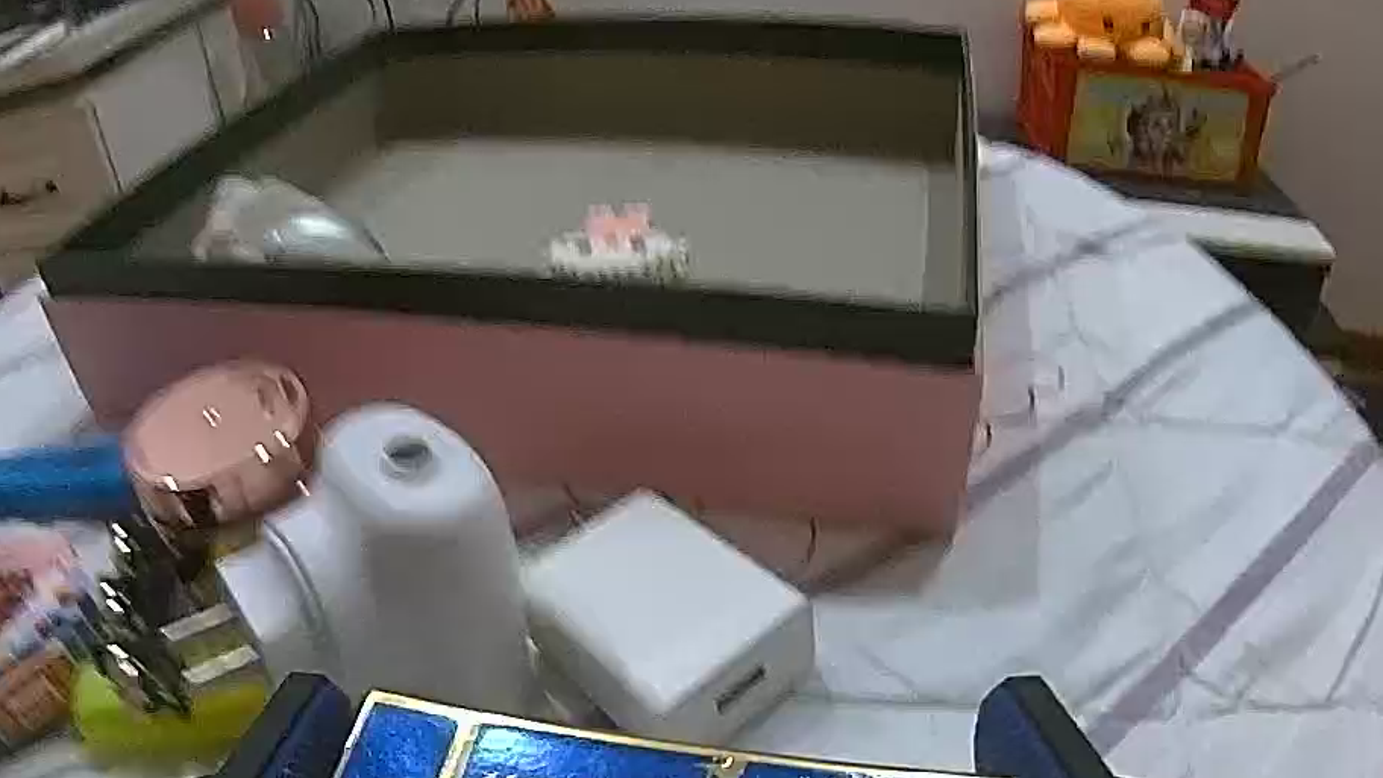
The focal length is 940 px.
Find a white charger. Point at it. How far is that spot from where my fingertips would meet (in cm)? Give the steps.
Where the fingertips would meet: at (666, 700), depth ≈ 12.9 cm
White charger: at (671, 611), depth ≈ 17.1 cm
Ahead = object depth − fingertip depth = 17.1 − 12.9 = 4.2 cm
Right of the fingertips ≈ 0.1 cm
Down from the fingertips ≈ -0.5 cm
Total distance = √(ahead² + right² + down²) = √(4.2² + 0.1² + (-0.5)²) = 4.2 cm
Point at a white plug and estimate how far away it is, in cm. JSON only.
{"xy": [405, 558], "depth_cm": 15.3}
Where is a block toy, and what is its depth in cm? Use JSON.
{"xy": [3, 634], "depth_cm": 17.0}
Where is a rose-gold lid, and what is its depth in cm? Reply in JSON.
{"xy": [219, 440], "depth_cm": 17.9}
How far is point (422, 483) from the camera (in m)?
0.160
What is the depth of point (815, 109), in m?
0.370
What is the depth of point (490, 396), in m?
0.219
